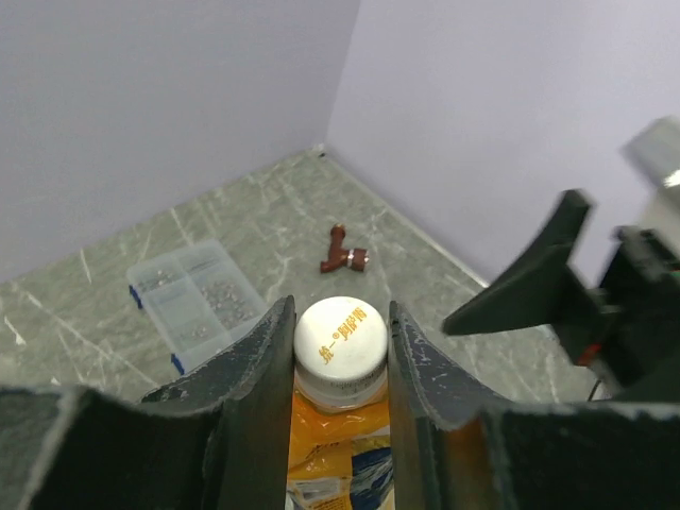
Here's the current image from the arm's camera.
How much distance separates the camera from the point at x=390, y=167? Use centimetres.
92.4

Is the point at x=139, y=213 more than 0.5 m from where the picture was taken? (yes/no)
yes

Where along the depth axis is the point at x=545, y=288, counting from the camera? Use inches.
11.5

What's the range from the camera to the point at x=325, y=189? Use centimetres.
90.6

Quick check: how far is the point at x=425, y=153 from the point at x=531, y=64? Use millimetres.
246

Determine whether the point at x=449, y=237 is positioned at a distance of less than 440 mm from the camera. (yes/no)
no

